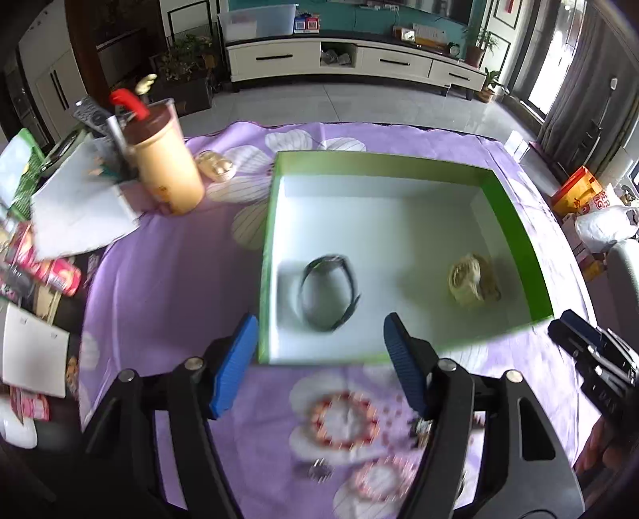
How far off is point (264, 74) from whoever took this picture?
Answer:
Approximately 1296mm.
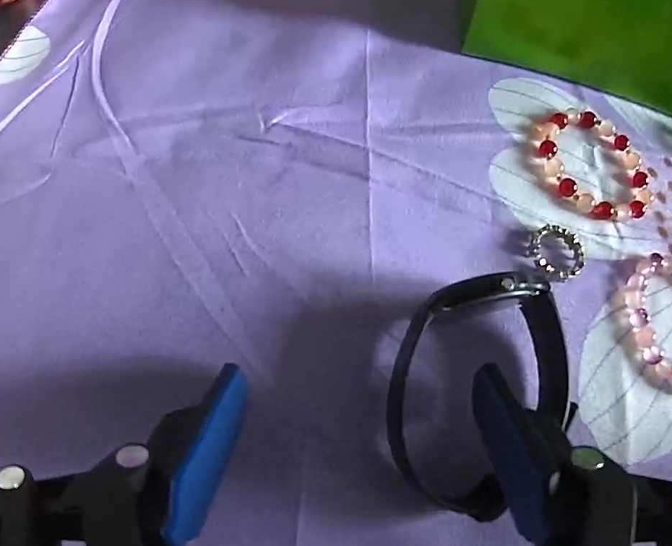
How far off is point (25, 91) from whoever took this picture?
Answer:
Approximately 179mm.
